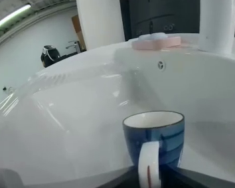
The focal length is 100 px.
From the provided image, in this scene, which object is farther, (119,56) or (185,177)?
(119,56)

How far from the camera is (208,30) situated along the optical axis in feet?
0.32

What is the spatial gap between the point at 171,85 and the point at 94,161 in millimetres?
208

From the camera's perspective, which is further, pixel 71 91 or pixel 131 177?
pixel 71 91

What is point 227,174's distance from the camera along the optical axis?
2.20 inches

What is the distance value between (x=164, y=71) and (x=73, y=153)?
0.828 ft

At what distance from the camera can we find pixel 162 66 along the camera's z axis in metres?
0.20

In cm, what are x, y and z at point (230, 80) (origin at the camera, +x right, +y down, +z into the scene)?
(13.4, -2.7, 7.6)

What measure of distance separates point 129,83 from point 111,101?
7.0 centimetres

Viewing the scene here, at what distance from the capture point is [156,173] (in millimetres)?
67

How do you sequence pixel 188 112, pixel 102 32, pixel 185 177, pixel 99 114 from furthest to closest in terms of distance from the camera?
pixel 102 32, pixel 99 114, pixel 188 112, pixel 185 177

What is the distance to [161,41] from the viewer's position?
7.69 inches

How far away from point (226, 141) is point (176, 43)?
0.741ft

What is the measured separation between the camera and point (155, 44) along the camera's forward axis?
0.676ft

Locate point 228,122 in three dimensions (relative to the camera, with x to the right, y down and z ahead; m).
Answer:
(0.150, 0.032, 0.078)

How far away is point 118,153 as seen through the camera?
0.17m

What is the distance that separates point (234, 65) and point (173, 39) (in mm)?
153

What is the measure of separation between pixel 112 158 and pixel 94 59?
1.295ft

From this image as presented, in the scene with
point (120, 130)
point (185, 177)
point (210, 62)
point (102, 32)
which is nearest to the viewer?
point (185, 177)

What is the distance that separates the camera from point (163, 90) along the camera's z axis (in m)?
0.21

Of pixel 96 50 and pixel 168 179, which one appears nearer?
pixel 168 179

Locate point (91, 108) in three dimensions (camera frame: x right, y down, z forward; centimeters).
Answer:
(-6.4, 3.3, 26.1)

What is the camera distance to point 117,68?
1.120 feet
